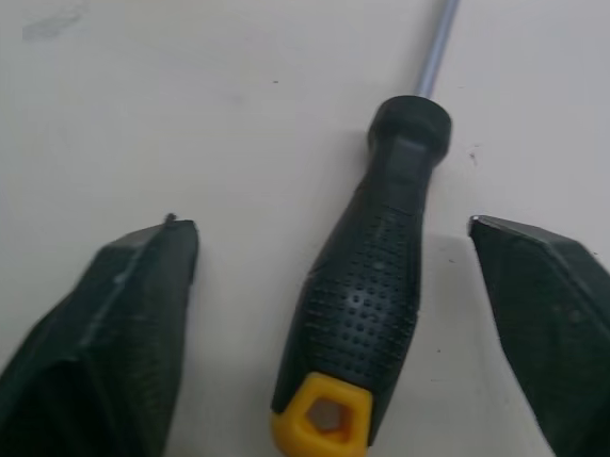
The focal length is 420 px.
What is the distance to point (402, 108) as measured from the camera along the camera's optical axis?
102mm

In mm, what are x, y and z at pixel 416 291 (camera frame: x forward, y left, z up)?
(85, -22, -13)

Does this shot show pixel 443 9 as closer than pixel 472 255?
No

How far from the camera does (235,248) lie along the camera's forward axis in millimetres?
100

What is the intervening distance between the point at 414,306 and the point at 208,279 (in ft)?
0.150

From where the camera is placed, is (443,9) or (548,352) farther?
(443,9)

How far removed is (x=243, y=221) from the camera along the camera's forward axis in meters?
0.104

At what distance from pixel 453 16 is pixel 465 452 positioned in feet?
0.405

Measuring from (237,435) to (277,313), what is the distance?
2.6cm

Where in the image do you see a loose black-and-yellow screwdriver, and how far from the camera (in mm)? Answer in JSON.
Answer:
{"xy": [366, 300], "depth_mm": 79}

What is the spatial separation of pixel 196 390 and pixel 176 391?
1.4cm

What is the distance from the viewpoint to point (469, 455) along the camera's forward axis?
8.2 cm

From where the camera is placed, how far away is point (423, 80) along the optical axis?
0.121 meters

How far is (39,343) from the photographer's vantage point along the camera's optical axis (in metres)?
0.056

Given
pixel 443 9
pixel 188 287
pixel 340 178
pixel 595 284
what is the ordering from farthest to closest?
pixel 443 9
pixel 340 178
pixel 188 287
pixel 595 284

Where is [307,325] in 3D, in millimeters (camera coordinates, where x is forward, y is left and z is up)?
(79, 0, -18)

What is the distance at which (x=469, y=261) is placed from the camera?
102mm

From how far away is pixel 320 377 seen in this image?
7.4 centimetres
